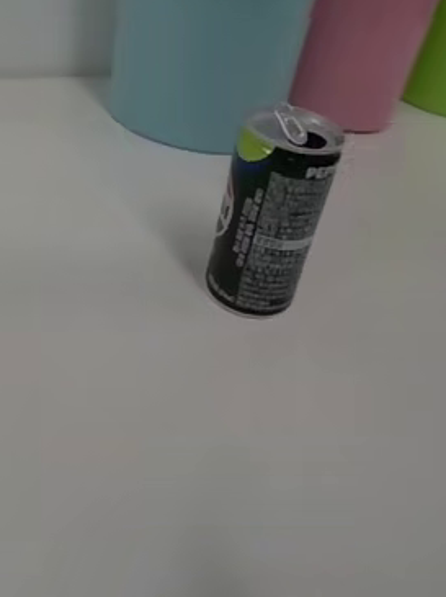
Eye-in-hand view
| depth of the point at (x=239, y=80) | 18.5 in |
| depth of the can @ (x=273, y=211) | 12.3 in |
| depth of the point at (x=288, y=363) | 12.9 in |
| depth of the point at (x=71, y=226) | 15.3 in |
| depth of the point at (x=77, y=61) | 22.3 in |
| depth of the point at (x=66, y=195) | 16.4 in |
